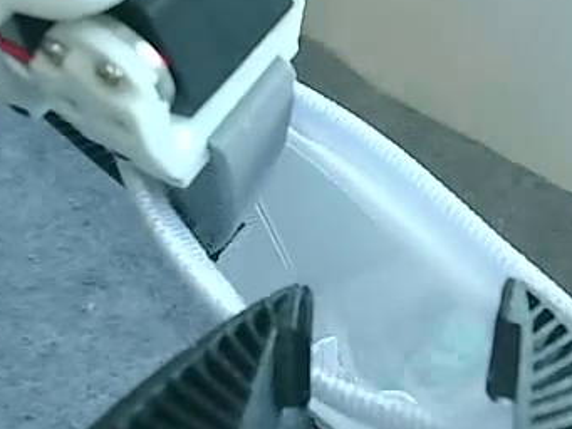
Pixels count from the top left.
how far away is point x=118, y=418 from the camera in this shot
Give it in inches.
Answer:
3.8 inches
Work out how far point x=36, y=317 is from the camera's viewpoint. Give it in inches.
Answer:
14.6 inches
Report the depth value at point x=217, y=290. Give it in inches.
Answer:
6.5 inches
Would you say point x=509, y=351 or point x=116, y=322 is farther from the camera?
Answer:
point x=116, y=322
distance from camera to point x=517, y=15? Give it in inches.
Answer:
21.2 inches
